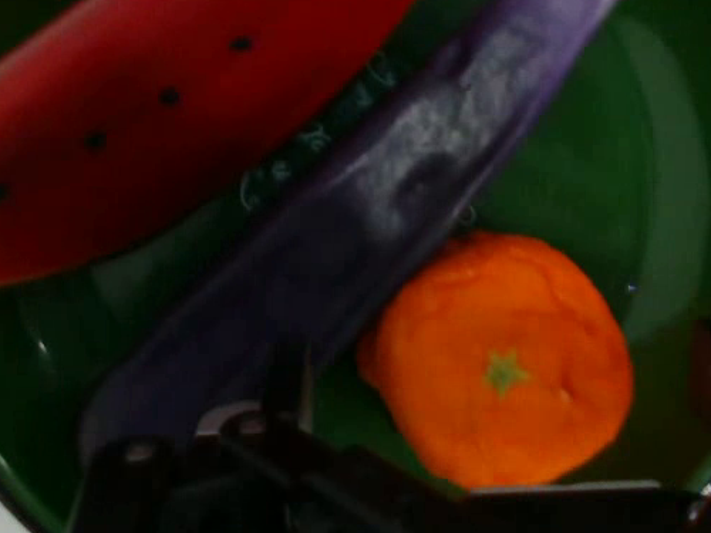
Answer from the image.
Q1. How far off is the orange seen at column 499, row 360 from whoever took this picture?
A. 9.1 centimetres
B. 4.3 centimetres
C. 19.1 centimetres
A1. C. 19.1 centimetres

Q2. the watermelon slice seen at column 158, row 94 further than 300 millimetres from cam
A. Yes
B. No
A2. B. No

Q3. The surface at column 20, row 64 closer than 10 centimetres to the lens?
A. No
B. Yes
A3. A. No

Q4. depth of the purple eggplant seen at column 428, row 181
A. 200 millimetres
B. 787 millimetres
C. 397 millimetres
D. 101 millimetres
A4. A. 200 millimetres

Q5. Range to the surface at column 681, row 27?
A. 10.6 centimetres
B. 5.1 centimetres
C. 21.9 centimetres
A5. C. 21.9 centimetres

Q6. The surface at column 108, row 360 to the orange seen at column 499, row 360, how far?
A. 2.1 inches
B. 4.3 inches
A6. B. 4.3 inches

